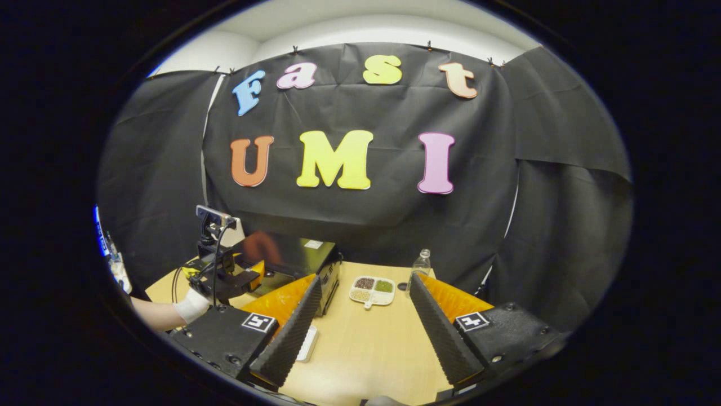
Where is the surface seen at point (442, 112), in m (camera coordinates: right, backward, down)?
(0.357, -0.640, -0.474)

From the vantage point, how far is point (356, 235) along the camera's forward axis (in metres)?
0.811

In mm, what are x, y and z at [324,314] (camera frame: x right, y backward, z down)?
(-118, -458, 381)

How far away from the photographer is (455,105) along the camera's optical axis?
61.7 centimetres

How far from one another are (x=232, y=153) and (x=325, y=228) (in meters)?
0.698

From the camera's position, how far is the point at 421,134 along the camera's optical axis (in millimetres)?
677

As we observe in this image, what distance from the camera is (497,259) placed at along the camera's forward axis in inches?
28.21

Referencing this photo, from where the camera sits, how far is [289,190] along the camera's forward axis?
802mm

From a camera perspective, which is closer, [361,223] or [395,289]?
[395,289]

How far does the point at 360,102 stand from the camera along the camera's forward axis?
67.8cm

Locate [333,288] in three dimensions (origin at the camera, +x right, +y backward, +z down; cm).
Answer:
(-9.7, -54.3, 31.1)

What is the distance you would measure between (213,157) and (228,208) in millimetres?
379

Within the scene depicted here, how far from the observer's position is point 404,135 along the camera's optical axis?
694 millimetres

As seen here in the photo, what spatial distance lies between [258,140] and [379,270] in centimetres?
90.8

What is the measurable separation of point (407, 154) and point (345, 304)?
691mm

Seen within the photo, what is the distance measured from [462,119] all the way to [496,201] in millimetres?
461

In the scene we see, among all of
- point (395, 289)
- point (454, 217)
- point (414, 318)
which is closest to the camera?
point (414, 318)

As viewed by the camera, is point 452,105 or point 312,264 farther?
point 452,105

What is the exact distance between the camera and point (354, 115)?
0.698m

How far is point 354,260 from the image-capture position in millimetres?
847

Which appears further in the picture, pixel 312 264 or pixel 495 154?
pixel 495 154

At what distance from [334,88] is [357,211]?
0.673 metres

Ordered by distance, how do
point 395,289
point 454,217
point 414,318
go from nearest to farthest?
point 414,318 → point 395,289 → point 454,217
